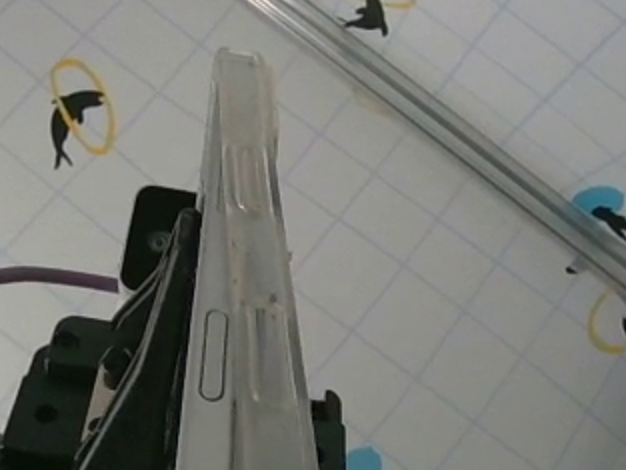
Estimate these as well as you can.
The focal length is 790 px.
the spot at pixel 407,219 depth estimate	35 inches
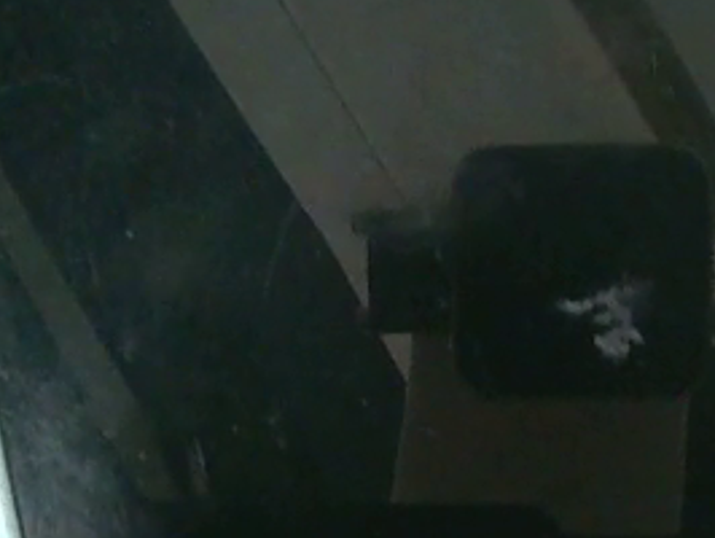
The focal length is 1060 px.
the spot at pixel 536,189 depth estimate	4 inches
